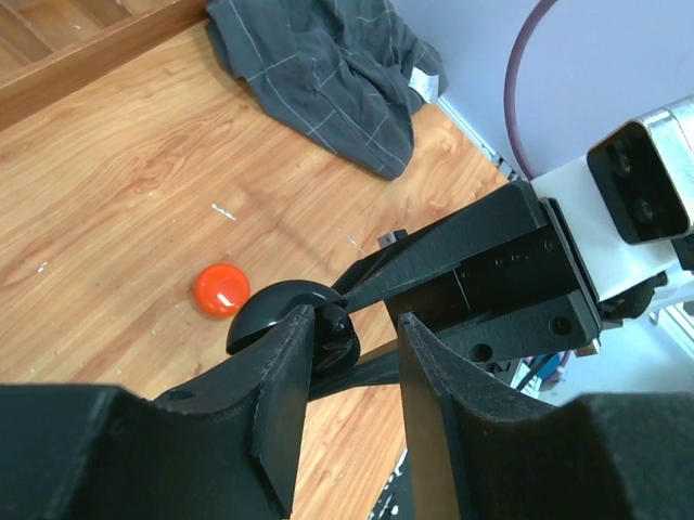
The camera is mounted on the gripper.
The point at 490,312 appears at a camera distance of 18 centimetres.
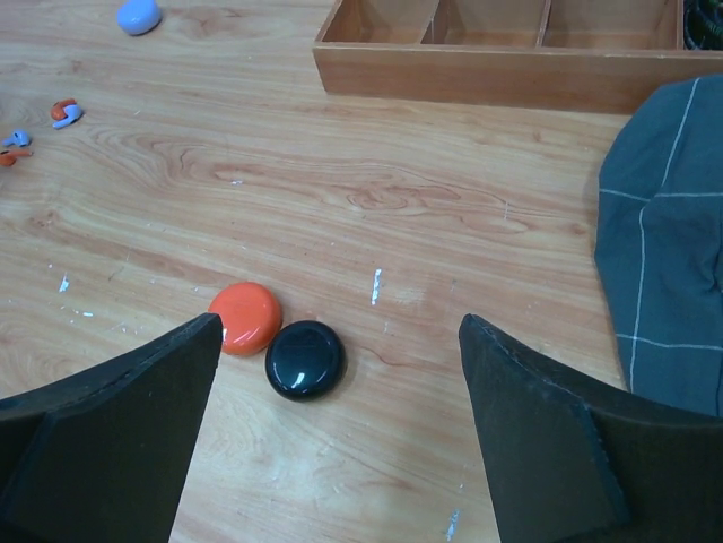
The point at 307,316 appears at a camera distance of 29 centimetres.
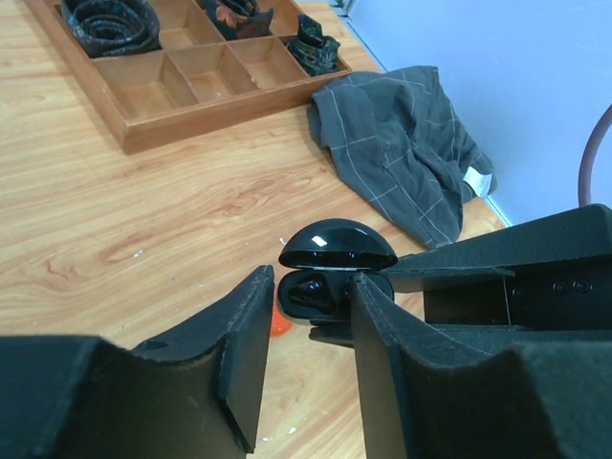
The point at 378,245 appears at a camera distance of 15 centimetres.
